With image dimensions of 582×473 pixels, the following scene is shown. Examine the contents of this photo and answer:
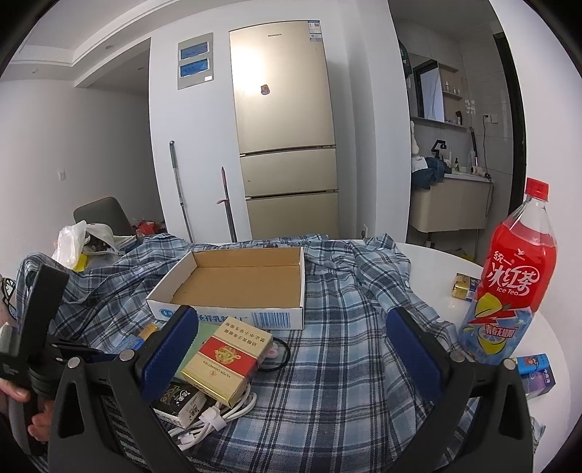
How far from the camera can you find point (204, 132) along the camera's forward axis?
1535 mm

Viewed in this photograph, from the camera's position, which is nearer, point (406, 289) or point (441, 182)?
point (406, 289)

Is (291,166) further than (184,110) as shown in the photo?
No

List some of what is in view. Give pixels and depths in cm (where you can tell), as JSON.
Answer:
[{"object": "coiled white cable", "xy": [215, 415]}, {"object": "white table", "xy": [433, 258], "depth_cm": 42.2}, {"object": "tray", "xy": [233, 291], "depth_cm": 38.0}, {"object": "red ice tea bottle", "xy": [509, 287]}, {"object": "fridge", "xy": [287, 127], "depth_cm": 107.5}, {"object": "shirt", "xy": [349, 349], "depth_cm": 24.5}]

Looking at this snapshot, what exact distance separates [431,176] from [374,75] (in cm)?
71.9

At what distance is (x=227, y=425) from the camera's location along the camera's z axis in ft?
0.52

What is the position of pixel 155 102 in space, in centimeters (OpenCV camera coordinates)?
(-117.8, -122.6, 139.7)

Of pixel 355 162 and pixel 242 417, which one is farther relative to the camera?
pixel 355 162

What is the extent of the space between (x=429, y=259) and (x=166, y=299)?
0.54 metres

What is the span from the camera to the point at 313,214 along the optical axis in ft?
4.14

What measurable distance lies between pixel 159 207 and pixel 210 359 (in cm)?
392.2

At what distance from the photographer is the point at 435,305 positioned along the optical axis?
29.2 centimetres

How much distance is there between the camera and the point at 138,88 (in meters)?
2.26

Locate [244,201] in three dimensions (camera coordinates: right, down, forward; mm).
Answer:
(-368, -333, 1759)

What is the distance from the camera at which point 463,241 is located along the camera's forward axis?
1799 millimetres

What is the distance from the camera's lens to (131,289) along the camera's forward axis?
37.9 centimetres

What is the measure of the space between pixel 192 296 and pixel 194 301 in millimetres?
18

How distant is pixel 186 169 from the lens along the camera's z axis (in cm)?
165.7
